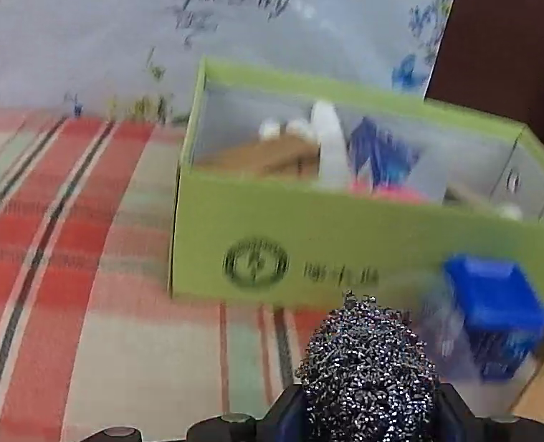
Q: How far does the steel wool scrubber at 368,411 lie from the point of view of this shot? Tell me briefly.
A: From the viewpoint of this photo, the steel wool scrubber at 368,411 is 125mm away.
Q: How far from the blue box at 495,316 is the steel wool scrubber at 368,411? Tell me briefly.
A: The distance from the steel wool scrubber at 368,411 to the blue box at 495,316 is 166mm.
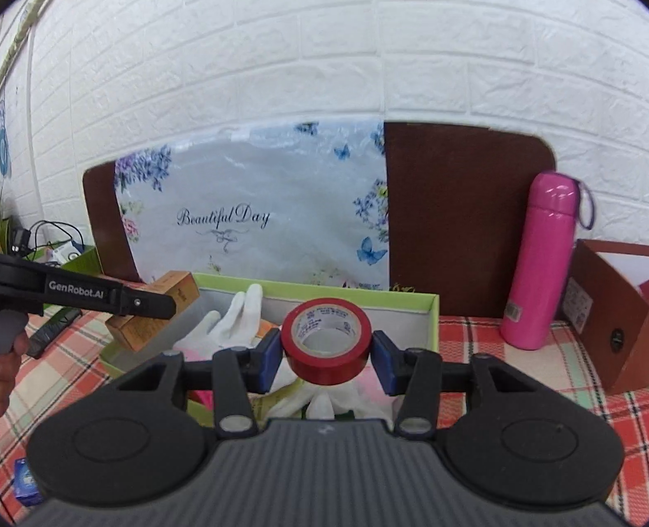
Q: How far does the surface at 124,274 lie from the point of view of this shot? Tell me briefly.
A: From the viewpoint of this photo, the surface at 124,274 is 566mm away.
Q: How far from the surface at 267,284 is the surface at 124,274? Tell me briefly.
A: The distance from the surface at 124,274 to the surface at 267,284 is 453mm.
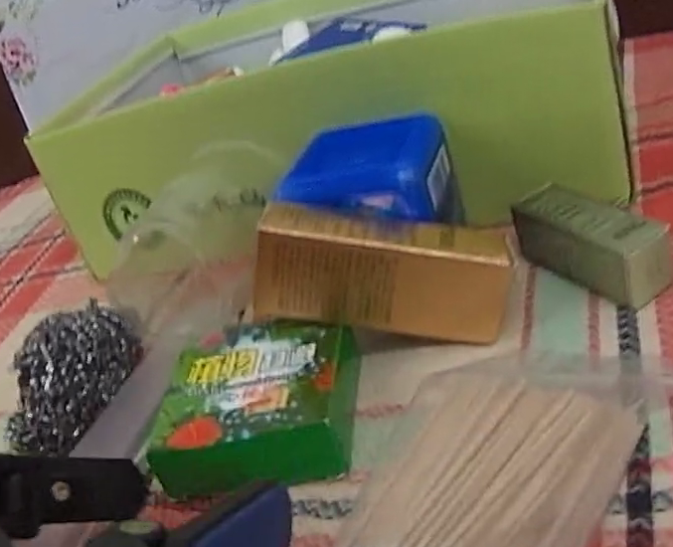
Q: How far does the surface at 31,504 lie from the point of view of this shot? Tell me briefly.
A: From the viewpoint of this photo, the surface at 31,504 is 154mm away.
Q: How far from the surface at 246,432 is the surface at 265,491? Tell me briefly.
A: The distance from the surface at 265,491 to the surface at 246,432 is 84mm.
